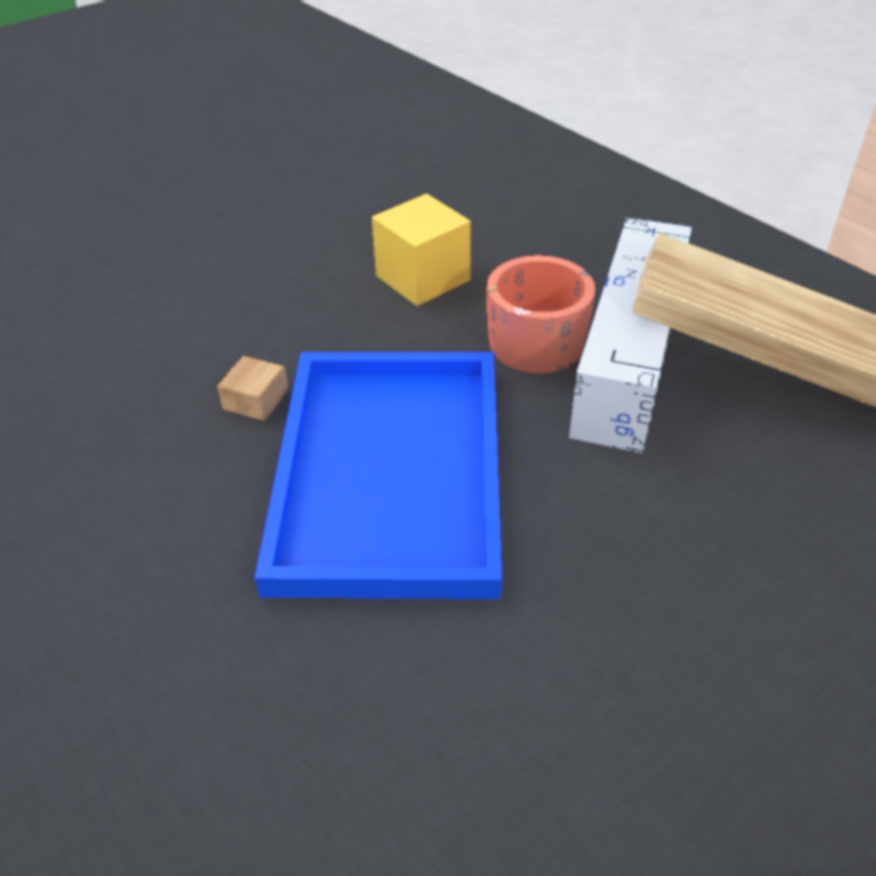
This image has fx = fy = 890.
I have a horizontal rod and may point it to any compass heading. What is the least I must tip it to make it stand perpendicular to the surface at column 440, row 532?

approx. 90 deg

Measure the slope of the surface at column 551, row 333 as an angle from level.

approx. 88 deg

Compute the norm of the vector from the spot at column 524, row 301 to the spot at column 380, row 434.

approx. 11.0 centimeters

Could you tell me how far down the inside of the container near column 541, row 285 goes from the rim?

approx. 2.6 centimeters

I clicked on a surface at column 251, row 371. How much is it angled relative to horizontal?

approx. 0 deg

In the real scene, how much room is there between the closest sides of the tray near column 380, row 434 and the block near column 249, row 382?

approx. 0.6 centimeters

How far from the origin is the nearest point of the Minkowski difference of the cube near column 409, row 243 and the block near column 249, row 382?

approx. 8.8 centimeters

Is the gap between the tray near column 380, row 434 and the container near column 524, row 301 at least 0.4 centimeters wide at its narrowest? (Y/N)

Y

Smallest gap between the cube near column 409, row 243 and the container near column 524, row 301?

approx. 3.7 centimeters

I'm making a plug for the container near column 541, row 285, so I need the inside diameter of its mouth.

approx. 4.1 centimeters

